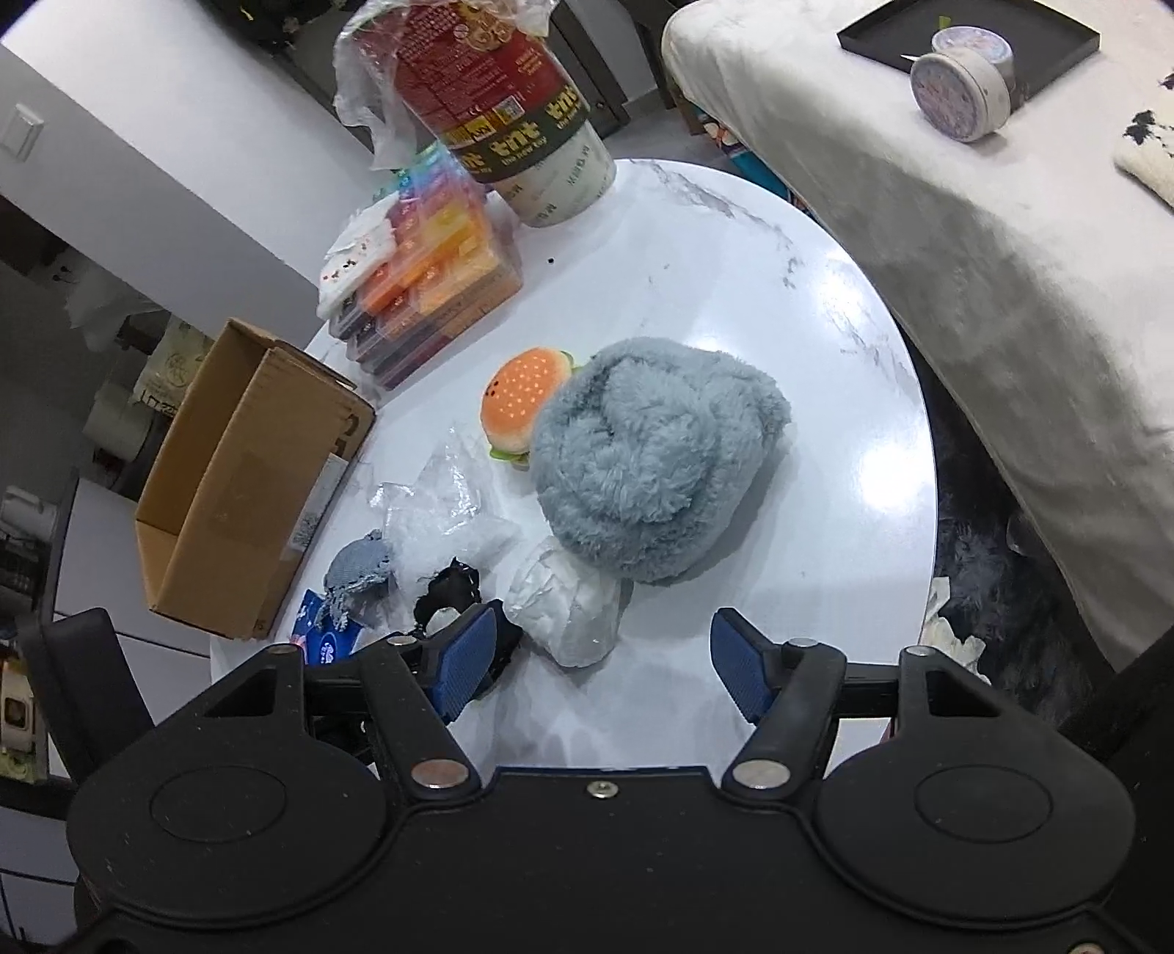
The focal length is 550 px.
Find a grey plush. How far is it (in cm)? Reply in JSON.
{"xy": [651, 463], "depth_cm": 16.9}
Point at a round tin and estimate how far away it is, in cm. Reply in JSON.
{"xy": [960, 80], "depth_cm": 42.4}
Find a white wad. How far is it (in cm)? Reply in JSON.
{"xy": [573, 610], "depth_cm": 20.9}
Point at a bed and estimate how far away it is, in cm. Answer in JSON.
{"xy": [990, 220], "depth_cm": 45.5}
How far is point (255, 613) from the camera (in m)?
0.322
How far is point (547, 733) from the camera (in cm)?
22.3
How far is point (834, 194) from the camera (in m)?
0.745
